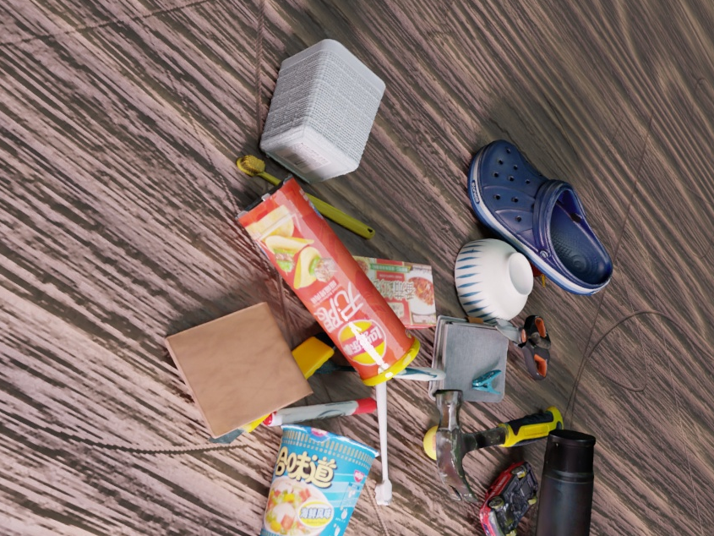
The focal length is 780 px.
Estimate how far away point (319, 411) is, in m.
0.780
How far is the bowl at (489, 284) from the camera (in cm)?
102.0
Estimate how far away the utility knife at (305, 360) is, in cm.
74.6
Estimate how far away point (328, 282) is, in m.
0.732
